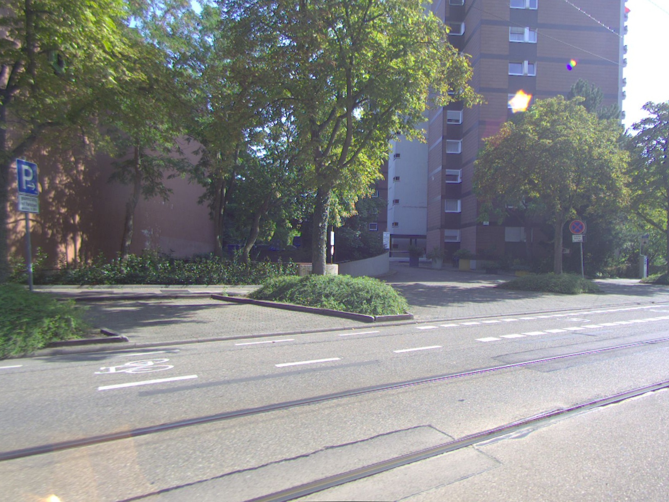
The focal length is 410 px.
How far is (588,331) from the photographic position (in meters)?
8.01

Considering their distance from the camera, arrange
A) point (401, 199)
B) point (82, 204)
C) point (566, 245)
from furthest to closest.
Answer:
point (401, 199) → point (566, 245) → point (82, 204)

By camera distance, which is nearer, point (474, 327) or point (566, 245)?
point (474, 327)

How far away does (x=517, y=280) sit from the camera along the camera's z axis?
727 inches

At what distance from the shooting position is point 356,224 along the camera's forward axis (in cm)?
2946

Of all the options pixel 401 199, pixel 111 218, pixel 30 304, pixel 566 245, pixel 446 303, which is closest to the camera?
pixel 30 304

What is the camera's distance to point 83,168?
19111mm

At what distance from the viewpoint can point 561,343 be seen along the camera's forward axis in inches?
267

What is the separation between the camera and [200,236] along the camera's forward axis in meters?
37.3

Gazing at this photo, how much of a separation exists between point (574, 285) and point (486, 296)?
20.7ft

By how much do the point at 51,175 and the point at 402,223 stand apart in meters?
39.7

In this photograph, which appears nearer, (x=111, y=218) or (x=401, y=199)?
(x=111, y=218)

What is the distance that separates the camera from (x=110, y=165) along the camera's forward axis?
70.2ft

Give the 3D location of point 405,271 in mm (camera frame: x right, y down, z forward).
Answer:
(5009, 1382, 28801)

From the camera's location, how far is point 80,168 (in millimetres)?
18911

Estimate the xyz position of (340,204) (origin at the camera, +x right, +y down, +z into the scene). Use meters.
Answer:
(0.32, -2.13, 19.79)

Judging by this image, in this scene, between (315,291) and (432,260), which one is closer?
(315,291)

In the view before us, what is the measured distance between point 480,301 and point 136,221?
20241 millimetres

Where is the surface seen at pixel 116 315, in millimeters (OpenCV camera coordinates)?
(-4720, 1355, 9180)

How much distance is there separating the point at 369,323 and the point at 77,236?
1572 centimetres

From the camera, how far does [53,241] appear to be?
1718cm

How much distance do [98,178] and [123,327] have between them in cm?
1497

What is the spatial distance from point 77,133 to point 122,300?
14.6ft
